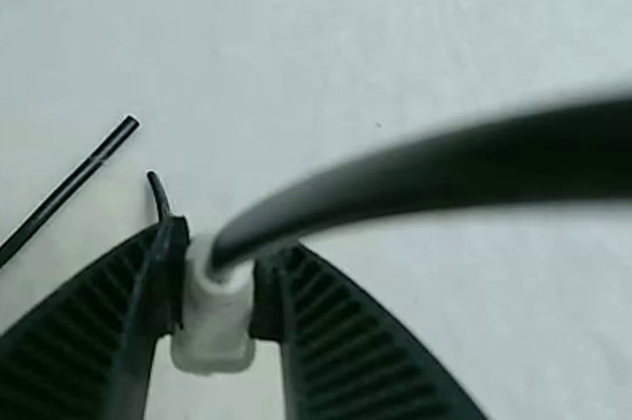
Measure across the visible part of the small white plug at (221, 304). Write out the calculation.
Physical size ≈ 1.2 cm
Endpoints: (183, 304), (252, 304)
Size in the image = 252 − 183 = 69 px
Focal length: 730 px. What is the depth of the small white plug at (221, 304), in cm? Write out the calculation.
Depth = focal length × physical size ÷ size in the image = 730 × 1.2 ÷ 69 = 12.7 cm
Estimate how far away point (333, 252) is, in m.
0.23
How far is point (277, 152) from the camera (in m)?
0.25
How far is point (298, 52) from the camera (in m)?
0.26
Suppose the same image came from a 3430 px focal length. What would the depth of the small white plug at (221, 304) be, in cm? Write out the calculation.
Depth = focal length × physical size ÷ size in the image = 3430 × 1.2 ÷ 69 = 59.7 cm
